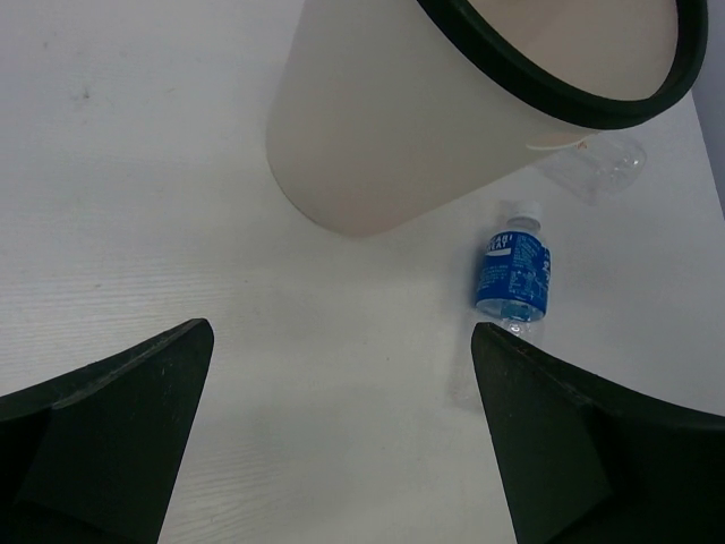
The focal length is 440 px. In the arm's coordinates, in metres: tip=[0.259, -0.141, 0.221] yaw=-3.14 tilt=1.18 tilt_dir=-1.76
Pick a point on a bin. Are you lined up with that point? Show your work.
Bin: at (411, 102)
Going straight down, the gripper lands at: (236, 363)
Error right in the picture ≈ 0.036 m
Error up in the picture ≈ 0.106 m
Picture right, in the arm's axes = (cos(yaw), sin(yaw)) = (cos(-3.14), sin(-3.14)) = (-1.000, -0.002)
Picture up, in the arm's axes = (-sin(yaw), cos(yaw)) = (0.002, -1.000)
Move = error right × picture right + error up × picture up = 0.036 × (-1.000, -0.002) + 0.106 × (0.002, -1.000) = (-0.036, -0.106) m
Target = tip + move = (0.259, -0.141) + (-0.036, -0.106) = (0.223, -0.247) m
Length of the move = √((-0.036)² + (-0.106)²) = 0.112 m
Lined up (within 0.02 m)? 0.112 ≥ 0.02, so no
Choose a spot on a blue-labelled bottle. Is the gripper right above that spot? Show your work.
Blue-labelled bottle: at (512, 294)
Going straight down, the gripper lands at: (236, 363)
Error right in the picture ≈ 0.223 m
Error up in the picture ≈ 0.065 m
Picture right, in the arm's axes = (cos(yaw), sin(yaw)) = (cos(-3.14), sin(-3.14)) = (-1.000, -0.002)
Picture up, in the arm's axes = (-sin(yaw), cos(yaw)) = (0.002, -1.000)
Move = error right × picture right + error up × picture up = 0.223 × (-1.000, -0.002) + 0.065 × (0.002, -1.000) = (-0.223, -0.065) m
Target = tip + move = (0.259, -0.141) + (-0.223, -0.065) = (0.036, -0.206) m
Length of the move = √((-0.223)² + (-0.065)²) = 0.232 m
Lined up (within 0.02 m)? 0.232 ≥ 0.02, so no
